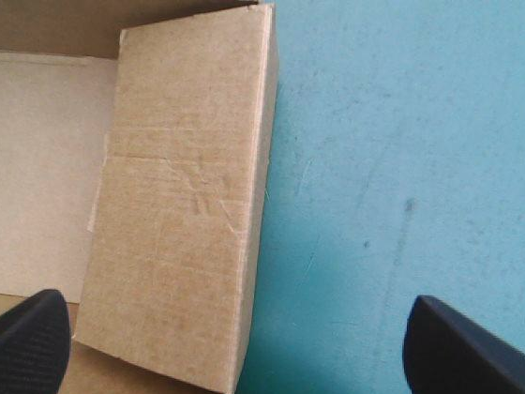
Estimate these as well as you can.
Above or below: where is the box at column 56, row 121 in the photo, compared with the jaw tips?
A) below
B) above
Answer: B
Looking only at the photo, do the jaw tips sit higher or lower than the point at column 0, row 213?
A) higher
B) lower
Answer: B
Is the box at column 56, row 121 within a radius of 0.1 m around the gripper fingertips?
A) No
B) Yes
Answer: A
